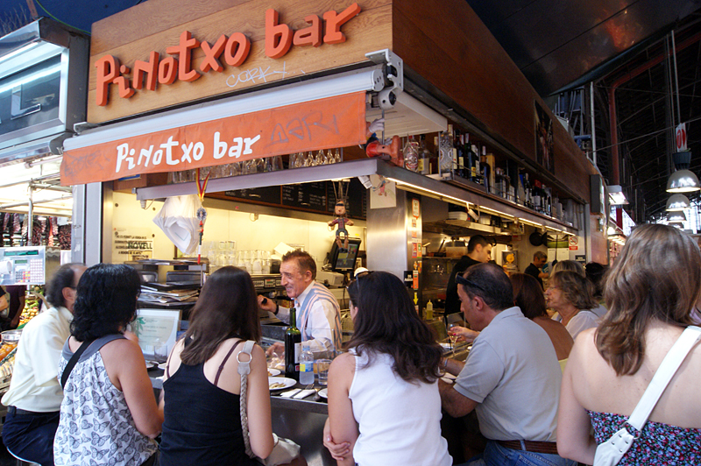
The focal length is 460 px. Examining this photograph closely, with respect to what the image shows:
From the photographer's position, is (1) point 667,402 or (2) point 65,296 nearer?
(1) point 667,402

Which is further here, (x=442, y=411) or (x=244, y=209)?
(x=244, y=209)

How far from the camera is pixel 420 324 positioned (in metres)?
1.90

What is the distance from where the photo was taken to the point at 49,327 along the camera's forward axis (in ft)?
8.36

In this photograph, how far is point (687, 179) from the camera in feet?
27.5

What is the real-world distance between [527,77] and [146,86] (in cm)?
513

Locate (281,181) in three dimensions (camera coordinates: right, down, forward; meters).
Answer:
(-0.48, -0.36, 3.19)

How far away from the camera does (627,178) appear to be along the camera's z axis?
2194 centimetres

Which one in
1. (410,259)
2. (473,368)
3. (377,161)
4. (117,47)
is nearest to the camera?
(473,368)

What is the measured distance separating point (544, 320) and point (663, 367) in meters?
1.70

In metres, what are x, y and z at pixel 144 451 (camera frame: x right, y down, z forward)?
(-0.95, 1.01, 2.10)

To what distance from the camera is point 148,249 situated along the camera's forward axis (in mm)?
4625

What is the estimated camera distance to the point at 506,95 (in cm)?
432

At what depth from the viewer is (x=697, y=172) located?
24609mm

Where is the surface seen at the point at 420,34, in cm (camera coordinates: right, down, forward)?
(41, -117, 269)

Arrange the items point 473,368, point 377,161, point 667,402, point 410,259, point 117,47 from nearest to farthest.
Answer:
point 667,402 < point 473,368 < point 377,161 < point 117,47 < point 410,259

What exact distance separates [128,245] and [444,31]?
347 centimetres

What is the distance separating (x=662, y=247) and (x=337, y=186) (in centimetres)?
525

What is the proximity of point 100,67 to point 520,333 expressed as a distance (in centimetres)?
376

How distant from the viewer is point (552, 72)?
6.43 meters

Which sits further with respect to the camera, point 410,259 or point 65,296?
point 410,259

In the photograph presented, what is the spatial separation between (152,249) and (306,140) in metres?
2.94

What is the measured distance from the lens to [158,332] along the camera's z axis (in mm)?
3418
